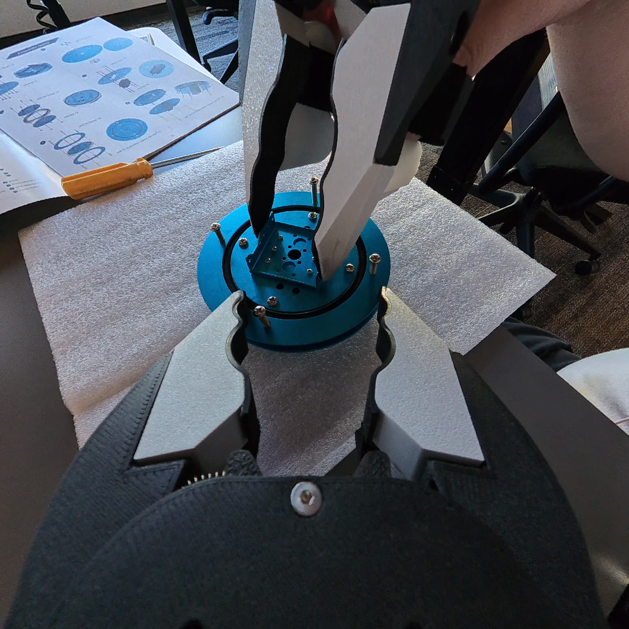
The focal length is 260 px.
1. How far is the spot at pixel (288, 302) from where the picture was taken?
0.148 m
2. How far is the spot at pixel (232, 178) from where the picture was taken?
0.239 m
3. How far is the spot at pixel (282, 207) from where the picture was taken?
0.185 m
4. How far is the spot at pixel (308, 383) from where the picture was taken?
0.156 m
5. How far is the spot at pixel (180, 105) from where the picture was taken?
0.297 m
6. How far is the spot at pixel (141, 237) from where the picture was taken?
0.208 m
